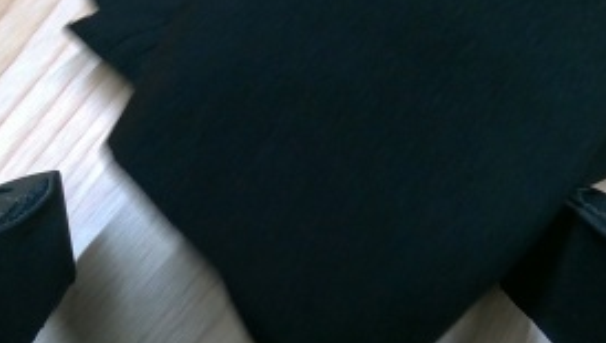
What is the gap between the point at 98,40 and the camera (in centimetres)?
10.9

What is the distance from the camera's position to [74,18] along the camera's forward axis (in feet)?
0.381

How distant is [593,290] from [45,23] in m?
0.133

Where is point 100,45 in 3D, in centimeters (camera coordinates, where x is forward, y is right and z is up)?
(10.9, -4.7, 2.9)

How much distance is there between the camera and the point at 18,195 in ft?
0.243

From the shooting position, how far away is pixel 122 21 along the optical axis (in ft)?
0.373

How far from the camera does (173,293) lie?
0.094 m

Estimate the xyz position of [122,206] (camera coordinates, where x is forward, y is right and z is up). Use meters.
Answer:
(0.099, -0.039, -0.008)

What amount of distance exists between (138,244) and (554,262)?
7.5cm

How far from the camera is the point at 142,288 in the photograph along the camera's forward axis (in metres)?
0.094

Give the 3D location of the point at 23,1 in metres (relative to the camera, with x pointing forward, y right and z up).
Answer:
(0.125, -0.075, 0.046)

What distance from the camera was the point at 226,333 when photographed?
0.302ft

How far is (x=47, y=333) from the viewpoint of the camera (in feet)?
0.288

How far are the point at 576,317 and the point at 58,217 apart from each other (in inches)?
3.36

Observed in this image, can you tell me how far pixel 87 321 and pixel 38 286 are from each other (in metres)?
0.021

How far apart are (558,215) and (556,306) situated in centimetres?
1.4

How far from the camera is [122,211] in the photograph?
9.8cm
